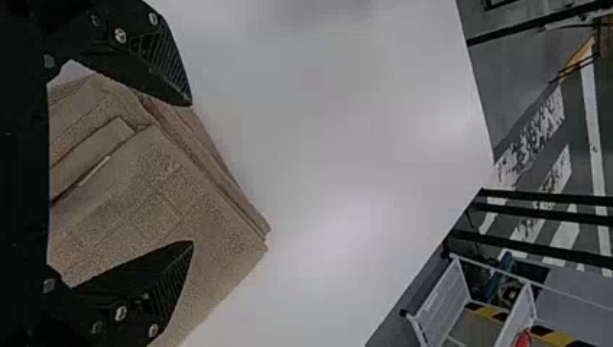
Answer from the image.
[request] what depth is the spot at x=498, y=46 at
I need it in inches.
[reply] 96.9
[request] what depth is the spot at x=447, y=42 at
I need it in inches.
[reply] 21.7
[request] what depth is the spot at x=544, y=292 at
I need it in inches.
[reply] 76.8
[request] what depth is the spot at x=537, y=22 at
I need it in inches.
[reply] 48.4
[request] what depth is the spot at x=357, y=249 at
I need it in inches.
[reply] 17.0
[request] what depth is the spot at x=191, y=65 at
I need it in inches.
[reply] 11.5
